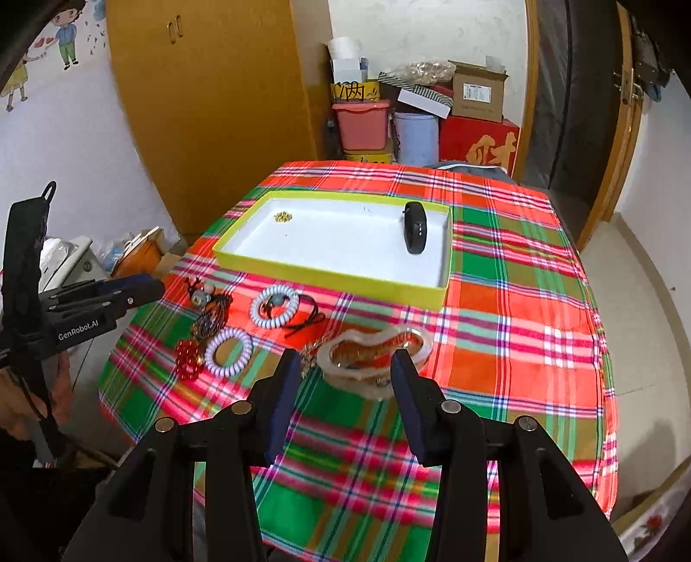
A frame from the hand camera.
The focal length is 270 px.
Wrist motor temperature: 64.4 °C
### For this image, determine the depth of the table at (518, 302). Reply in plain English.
The distance from the camera to the table at (518, 302) is 9.7 in.

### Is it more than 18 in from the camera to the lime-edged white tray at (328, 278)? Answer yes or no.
no

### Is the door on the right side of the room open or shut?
Open

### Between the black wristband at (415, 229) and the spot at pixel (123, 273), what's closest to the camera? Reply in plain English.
From the camera's viewpoint, the closer of the black wristband at (415, 229) and the spot at pixel (123, 273) is the black wristband at (415, 229).

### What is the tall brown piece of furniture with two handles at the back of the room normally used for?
It is a cupboard, normally used for storing clothes or other household things.

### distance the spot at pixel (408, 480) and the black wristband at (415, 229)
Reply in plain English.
In the real scene, the spot at pixel (408, 480) and the black wristband at (415, 229) are separated by 9.4 in, point to point.

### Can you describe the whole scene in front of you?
You are facing a table covered with a colourful plaid cloth, with a white tray edged in lime green and several hair ties and bead-like accessories on it. Behind it are a brown cupboard, a stack of boxes and tubs, and a doorway. Black gripper fingers are in the foreground, and another black robotic device is on the left.

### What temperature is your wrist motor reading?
64.4 °C

